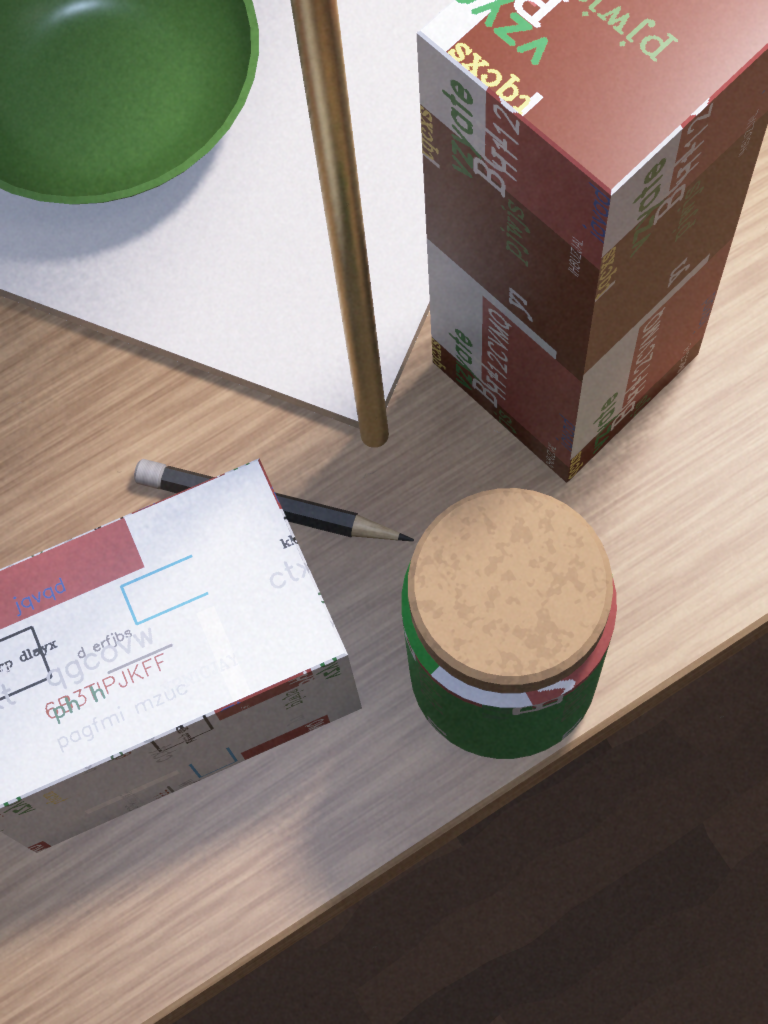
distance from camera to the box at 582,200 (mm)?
roughly 439 millimeters
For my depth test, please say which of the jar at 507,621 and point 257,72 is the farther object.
point 257,72
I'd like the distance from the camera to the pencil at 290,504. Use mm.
roughly 613 millimeters
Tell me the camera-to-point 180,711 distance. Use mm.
roughly 522 millimeters
